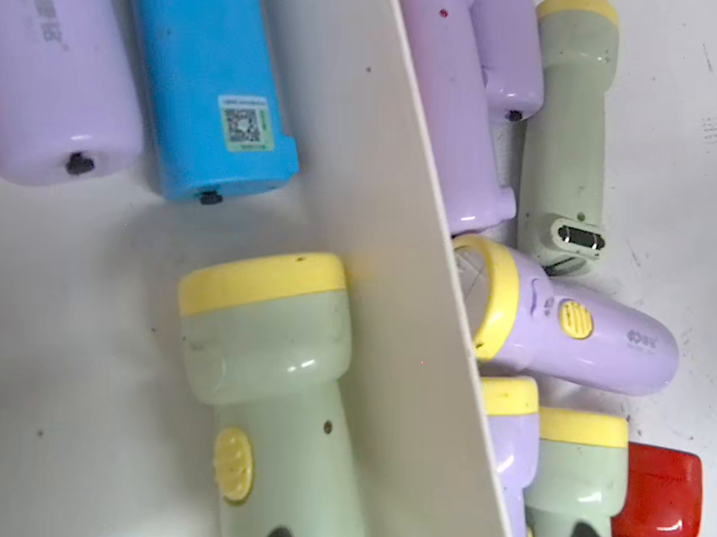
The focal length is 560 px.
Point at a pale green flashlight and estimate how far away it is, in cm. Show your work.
Pixel: (280, 401)
Edge pixels: (219, 509), (358, 492)
Span in pixels = sqrt((358 - 219)^2 + (509 - 492)^2) = 140 px
Actual span ≈ 3.5 cm
Distance from the camera = focal length * actual span / span in pixels = 560 * 3.5 / 140 = 14.0 cm
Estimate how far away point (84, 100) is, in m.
0.131
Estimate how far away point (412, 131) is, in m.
0.138
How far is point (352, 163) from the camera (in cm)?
16.0
